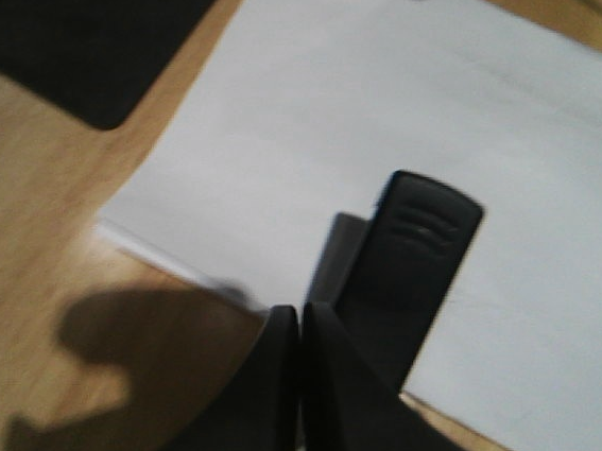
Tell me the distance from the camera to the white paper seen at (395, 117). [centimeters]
26.3 centimetres.
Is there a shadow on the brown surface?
Yes, there is.
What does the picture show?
A dark gripper reaches toward a black, stapler-like object lying partly on white paper on a brown wood-like surface.
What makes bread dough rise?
Yeast, usually.
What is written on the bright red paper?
The paper is white, not red, and no writing is visible on it.
